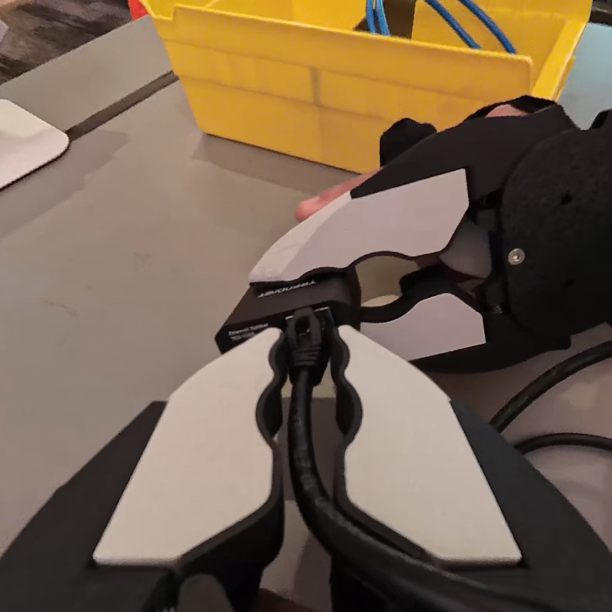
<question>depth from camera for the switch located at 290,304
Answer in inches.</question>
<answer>5.8 in, roughly.</answer>
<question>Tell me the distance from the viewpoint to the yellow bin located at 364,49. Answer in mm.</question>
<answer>Looks like 276 mm.</answer>
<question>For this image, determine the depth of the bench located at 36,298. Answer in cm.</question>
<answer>I'd estimate 29.9 cm.</answer>
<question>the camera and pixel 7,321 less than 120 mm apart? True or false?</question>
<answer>false</answer>
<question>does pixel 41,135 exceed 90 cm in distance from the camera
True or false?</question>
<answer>false</answer>
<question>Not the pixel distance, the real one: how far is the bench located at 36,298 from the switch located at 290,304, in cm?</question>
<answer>Looks like 23.9 cm.</answer>
